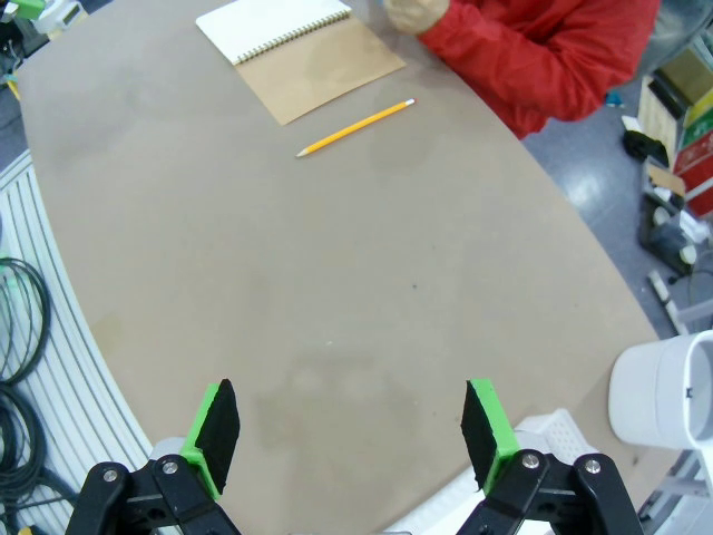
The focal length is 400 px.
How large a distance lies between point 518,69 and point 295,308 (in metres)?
0.426

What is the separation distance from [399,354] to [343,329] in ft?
0.215

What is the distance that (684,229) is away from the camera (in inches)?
51.33

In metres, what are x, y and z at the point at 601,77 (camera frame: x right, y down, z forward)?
(0.340, -0.277, 0.441)

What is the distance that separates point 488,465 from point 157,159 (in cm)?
50.5

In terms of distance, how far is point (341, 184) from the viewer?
469 mm

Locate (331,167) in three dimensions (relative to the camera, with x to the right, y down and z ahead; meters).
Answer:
(-0.031, -0.131, 0.473)

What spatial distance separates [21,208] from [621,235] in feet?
6.663

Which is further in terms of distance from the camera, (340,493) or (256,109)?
(256,109)

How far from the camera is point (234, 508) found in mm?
368

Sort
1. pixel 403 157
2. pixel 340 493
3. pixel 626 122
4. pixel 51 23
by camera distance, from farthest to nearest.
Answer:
pixel 626 122, pixel 51 23, pixel 403 157, pixel 340 493

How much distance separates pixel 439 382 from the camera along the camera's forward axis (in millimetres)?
420

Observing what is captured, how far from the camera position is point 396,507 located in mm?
382

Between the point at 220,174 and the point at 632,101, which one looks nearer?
the point at 220,174

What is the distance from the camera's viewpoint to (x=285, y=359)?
1.357ft

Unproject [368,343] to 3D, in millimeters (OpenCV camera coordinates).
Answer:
(12, 71, 425)

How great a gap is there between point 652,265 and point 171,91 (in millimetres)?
1913

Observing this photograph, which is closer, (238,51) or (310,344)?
(310,344)

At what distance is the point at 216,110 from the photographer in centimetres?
48.3

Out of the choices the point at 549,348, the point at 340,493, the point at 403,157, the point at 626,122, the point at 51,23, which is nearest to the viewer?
the point at 340,493

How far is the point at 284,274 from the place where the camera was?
436 millimetres

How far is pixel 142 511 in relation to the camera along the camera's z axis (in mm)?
79

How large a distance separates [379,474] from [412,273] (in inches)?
8.77
